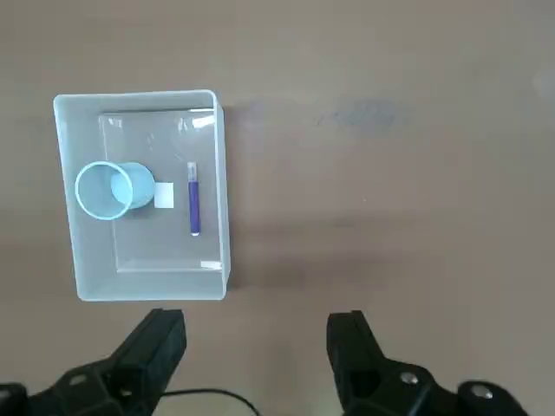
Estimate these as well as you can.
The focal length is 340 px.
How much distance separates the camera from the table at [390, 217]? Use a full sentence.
From where the picture was taken, the table at [390, 217] is about 60.7 centimeters away.
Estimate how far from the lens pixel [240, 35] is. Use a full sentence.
The camera is separated from pixel [240, 35] by 56.2 centimeters.
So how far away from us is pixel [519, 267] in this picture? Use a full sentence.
From where the picture was taken, pixel [519, 267] is about 61.7 centimeters away.
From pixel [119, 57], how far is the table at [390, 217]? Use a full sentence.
The real-world distance between pixel [119, 57] and the table at [390, 217] is approximately 55.1 centimeters.
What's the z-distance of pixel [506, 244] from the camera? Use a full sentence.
The z-distance from the camera to pixel [506, 244] is 61.1 centimeters.
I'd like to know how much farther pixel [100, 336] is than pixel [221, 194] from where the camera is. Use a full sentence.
The distance from the camera to pixel [100, 336] minus the distance to pixel [221, 194] comes out to 12.8 centimeters.
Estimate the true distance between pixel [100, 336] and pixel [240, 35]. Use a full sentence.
The straight-line distance between pixel [100, 336] and pixel [240, 35] is 62.5 centimeters.
